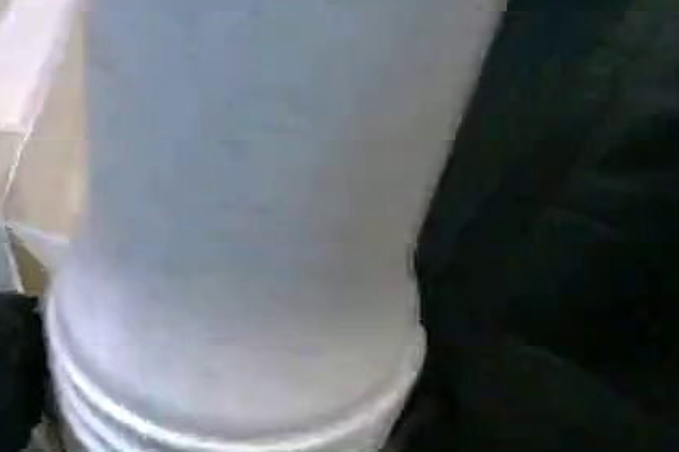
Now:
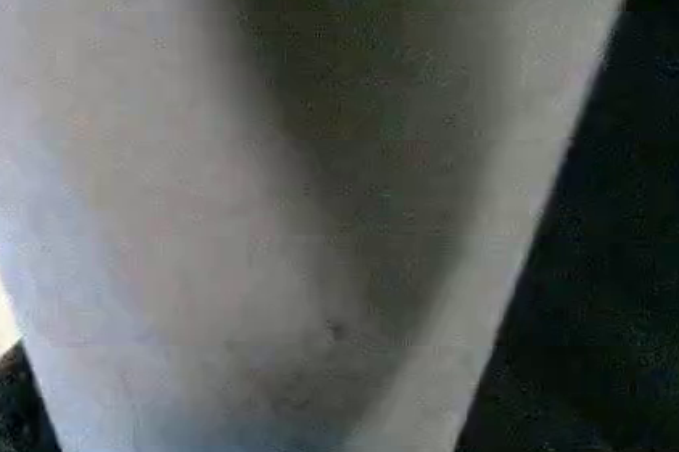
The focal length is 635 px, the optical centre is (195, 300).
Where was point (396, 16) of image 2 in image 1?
out of view
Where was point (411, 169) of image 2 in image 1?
out of view
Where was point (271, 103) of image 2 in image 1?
out of view
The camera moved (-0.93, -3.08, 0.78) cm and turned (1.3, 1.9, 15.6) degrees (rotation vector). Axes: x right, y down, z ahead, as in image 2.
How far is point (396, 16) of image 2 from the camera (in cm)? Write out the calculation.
In image 1: out of view, so can't triangulate
Depth ≈ 3.7 cm
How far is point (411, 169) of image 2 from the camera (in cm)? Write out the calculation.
In image 1: out of view, so can't triangulate
Depth ≈ 4.3 cm
